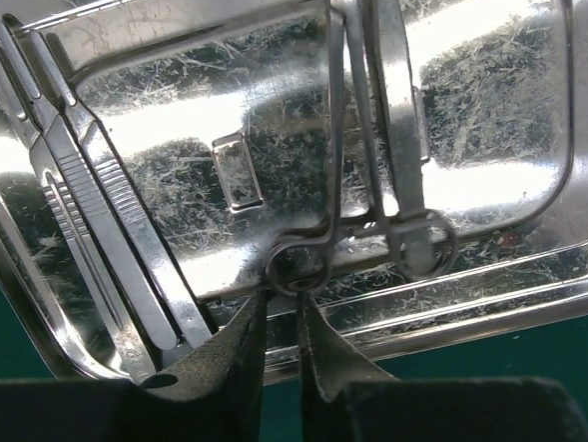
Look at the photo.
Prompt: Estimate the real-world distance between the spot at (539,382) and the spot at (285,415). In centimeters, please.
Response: 15.6 cm

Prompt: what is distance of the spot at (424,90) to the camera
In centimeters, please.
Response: 12.7 cm

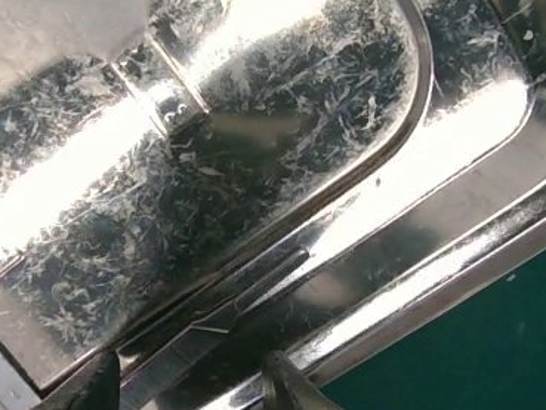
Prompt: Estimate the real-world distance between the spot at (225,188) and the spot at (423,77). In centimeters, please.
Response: 5.2 cm

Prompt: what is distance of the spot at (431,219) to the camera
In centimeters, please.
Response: 14.3 cm

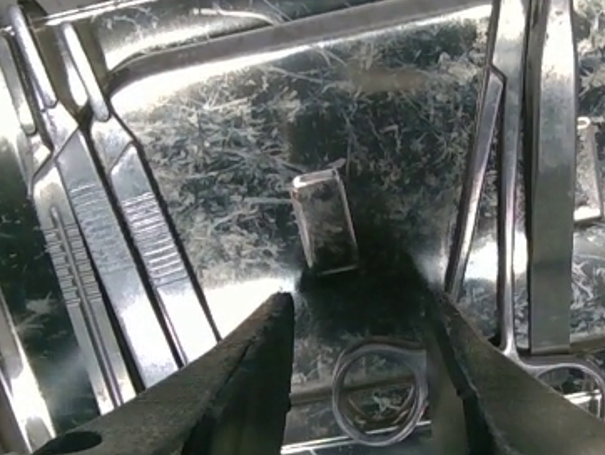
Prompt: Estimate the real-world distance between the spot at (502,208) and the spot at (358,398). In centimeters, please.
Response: 6.2 cm

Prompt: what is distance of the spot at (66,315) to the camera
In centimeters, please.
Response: 17.6 cm

